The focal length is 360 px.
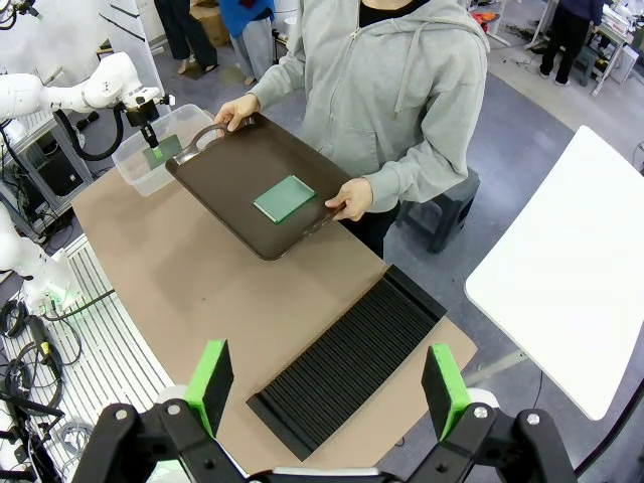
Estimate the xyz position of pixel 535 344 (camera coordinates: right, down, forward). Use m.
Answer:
(0.569, 0.256, 0.832)

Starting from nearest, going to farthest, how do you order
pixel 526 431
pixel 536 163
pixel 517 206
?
pixel 526 431, pixel 517 206, pixel 536 163

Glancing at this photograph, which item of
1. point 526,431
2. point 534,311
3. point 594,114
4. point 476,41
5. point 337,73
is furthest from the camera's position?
point 594,114

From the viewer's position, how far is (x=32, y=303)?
89.8 cm

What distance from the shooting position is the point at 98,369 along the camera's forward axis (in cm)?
89.4

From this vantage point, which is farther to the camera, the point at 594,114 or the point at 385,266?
the point at 594,114

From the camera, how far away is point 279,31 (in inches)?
92.08

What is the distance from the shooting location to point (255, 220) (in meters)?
0.81

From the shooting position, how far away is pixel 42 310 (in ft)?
3.02

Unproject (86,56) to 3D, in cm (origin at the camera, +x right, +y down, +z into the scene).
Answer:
(-226.0, -183.5, 259.7)

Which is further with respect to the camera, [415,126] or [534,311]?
[534,311]

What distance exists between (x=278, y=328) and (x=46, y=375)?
2.600ft

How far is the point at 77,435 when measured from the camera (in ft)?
2.57

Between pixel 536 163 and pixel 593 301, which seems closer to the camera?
pixel 593 301

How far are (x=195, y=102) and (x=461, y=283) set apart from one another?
2284 millimetres

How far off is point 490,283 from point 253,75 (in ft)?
7.96

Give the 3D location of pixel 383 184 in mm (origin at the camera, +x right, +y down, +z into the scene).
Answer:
(133, -140, 777)

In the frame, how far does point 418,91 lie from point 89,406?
1197 millimetres

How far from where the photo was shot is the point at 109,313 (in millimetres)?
975

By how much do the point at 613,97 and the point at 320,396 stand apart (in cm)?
461.6

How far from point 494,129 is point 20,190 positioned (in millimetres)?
3448

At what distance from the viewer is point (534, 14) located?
3.90m

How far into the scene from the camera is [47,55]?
226.8cm
